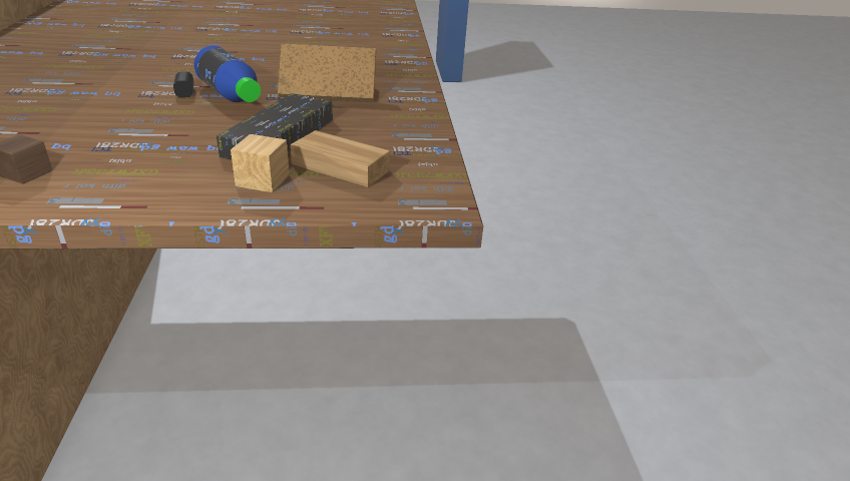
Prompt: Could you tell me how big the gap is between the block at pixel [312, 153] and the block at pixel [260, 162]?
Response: Approximately 0.022m

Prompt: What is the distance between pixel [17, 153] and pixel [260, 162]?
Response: Approximately 0.244m

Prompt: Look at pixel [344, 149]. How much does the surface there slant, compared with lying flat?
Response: Approximately 0°

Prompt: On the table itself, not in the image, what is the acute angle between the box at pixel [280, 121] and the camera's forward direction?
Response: Approximately 20°

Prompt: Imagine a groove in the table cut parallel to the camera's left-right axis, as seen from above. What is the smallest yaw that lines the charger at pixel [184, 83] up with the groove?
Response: Approximately 75°

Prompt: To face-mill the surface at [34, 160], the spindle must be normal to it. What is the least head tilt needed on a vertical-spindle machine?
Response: Approximately 90°

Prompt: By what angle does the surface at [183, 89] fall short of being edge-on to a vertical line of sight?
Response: Approximately 0°

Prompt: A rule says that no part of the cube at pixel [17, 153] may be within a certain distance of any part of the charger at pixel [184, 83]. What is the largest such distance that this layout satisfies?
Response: Approximately 0.234m

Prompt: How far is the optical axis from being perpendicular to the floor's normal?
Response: Approximately 33°

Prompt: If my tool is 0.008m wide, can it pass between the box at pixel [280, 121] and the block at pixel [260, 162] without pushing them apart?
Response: No

